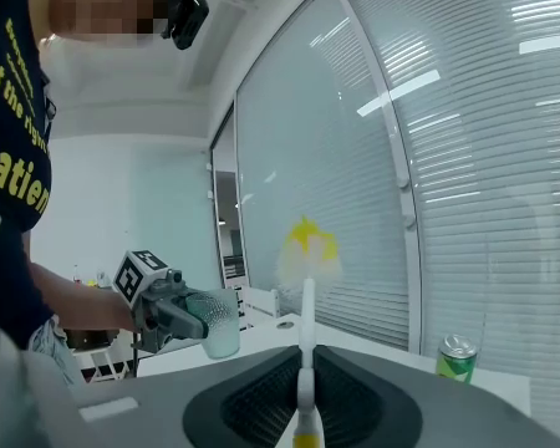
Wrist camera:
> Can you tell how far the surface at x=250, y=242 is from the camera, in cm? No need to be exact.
125 cm
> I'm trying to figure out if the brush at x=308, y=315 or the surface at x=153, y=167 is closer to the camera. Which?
the brush at x=308, y=315
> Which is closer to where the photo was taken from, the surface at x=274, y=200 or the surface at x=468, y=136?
the surface at x=468, y=136
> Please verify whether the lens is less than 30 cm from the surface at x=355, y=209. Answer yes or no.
no
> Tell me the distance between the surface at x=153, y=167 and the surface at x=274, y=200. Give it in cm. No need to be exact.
181 cm
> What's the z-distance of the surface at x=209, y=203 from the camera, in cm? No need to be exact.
225 cm
